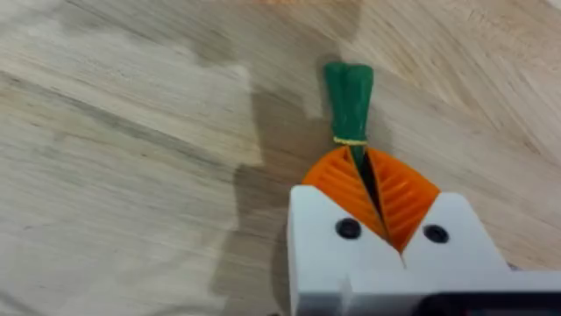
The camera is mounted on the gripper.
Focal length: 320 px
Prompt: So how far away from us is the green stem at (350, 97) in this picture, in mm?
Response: Estimated at 194 millimeters.

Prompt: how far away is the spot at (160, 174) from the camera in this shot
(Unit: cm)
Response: 19.0 centimeters.

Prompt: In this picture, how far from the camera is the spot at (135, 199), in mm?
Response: About 191 millimeters from the camera.

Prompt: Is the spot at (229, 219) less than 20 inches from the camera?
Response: Yes

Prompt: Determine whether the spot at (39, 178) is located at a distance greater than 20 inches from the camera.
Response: No

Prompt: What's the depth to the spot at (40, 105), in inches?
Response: Approximately 6.6 inches.

